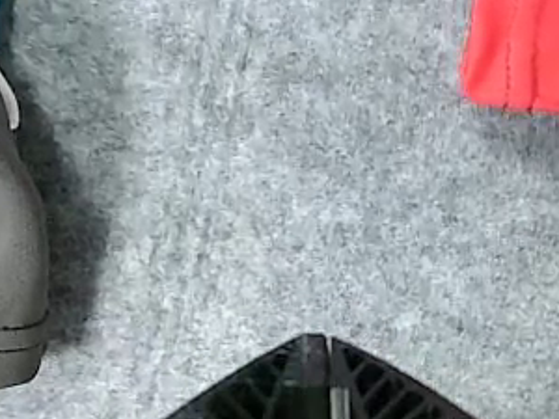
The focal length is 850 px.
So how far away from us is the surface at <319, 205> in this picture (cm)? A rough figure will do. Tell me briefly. The surface at <319, 205> sits 23cm from the camera.
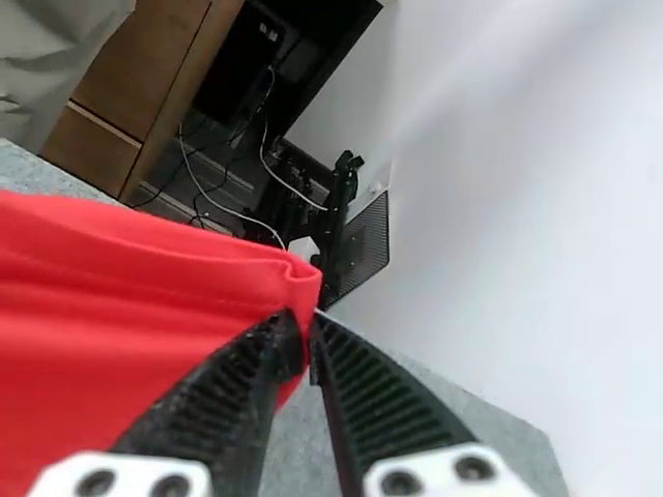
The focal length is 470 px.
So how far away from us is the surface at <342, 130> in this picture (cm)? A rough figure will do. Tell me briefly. The surface at <342, 130> sits 129cm from the camera.
